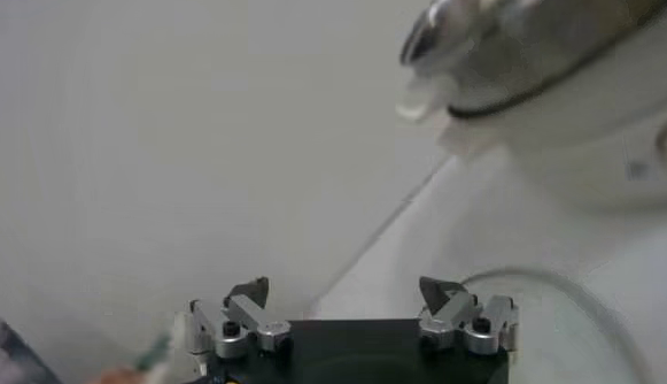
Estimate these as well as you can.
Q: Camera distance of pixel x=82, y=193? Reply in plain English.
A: Somewhere near 64.9 cm.
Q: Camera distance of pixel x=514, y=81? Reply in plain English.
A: Somewhere near 26.9 cm.
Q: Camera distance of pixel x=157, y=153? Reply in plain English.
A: Somewhere near 64.1 cm.
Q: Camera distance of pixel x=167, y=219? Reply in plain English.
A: Somewhere near 67.7 cm.
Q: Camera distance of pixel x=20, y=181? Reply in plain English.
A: Somewhere near 63.2 cm.
